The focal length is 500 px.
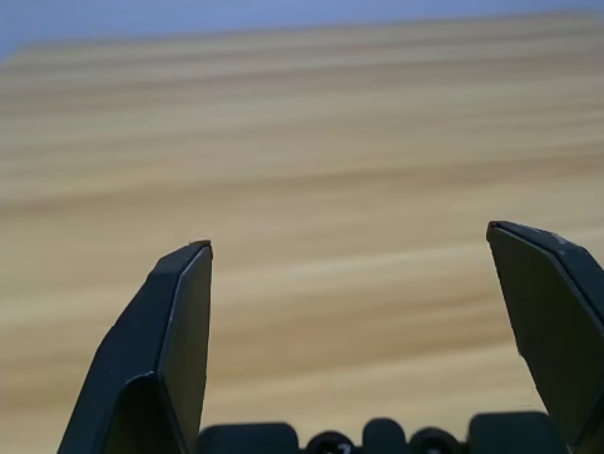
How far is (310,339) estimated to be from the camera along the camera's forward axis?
260 millimetres

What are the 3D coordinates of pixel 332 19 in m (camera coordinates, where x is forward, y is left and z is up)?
(0.687, -0.043, 0.288)

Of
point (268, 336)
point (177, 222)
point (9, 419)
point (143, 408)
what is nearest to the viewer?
point (143, 408)

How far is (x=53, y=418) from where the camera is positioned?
0.692 feet

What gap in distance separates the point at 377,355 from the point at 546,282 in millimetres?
163

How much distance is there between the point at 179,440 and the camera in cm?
8.3

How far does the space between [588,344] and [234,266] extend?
24.1cm

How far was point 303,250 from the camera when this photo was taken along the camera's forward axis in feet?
1.04

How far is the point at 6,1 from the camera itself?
0.59 meters

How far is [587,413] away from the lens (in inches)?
3.20

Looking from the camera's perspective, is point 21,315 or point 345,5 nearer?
point 21,315

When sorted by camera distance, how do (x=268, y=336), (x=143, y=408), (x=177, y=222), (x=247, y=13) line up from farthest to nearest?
1. (x=247, y=13)
2. (x=177, y=222)
3. (x=268, y=336)
4. (x=143, y=408)

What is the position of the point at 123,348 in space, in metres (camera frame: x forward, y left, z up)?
(0.080, 0.029, -0.020)

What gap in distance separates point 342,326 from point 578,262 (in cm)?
18.2

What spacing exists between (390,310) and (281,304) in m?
0.06

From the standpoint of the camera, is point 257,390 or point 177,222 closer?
point 257,390

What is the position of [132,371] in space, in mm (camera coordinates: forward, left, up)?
(75, 26, -22)

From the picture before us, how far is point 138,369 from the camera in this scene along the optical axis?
0.247 feet

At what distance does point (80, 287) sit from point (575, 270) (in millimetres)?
263

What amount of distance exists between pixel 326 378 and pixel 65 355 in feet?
0.42

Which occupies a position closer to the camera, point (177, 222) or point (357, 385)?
point (357, 385)

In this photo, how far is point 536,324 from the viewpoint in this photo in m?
0.10

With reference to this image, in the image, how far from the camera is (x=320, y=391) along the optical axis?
232 millimetres
